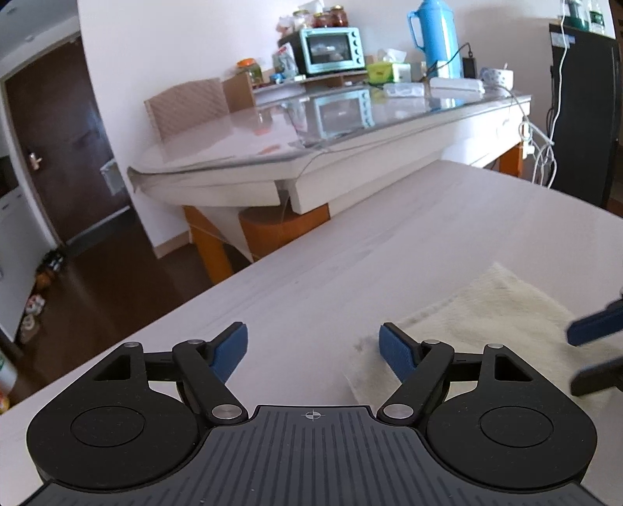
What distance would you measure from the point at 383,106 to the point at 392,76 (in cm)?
50.7

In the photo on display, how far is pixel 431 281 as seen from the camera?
22.1cm

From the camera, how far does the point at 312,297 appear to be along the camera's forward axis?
0.236 m

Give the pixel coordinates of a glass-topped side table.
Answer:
(350,144)

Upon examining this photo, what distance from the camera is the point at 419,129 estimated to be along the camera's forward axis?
0.348m

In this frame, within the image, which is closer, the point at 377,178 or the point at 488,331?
the point at 488,331

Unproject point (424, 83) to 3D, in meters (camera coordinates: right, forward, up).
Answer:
(0.333, 0.701, 0.508)

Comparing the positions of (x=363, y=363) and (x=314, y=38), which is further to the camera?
(x=314, y=38)

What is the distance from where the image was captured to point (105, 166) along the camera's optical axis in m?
1.952

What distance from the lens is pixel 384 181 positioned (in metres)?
0.364

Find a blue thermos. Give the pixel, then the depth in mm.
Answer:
[433,39], 672 mm

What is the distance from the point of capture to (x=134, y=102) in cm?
118.0

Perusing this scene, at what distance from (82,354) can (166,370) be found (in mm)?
1563

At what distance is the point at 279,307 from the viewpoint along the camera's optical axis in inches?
9.19

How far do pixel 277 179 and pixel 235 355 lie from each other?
19.3 centimetres

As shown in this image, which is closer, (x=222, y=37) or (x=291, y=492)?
(x=291, y=492)

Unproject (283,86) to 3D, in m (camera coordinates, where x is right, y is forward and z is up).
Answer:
(-0.163, 1.504, 1.004)

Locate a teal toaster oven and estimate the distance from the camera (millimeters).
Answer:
(331, 50), 1397 millimeters

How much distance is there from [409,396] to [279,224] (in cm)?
26.0

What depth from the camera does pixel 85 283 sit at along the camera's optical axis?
1.619 metres
